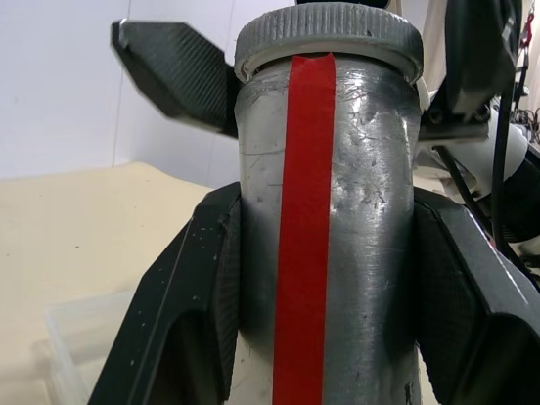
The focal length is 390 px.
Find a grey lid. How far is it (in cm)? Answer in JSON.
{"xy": [329, 32], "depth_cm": 8.3}
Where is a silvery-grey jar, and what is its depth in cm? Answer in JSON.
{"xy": [373, 259], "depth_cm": 7.4}
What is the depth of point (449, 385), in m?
0.066
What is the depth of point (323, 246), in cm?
7.4
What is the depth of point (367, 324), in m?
0.072
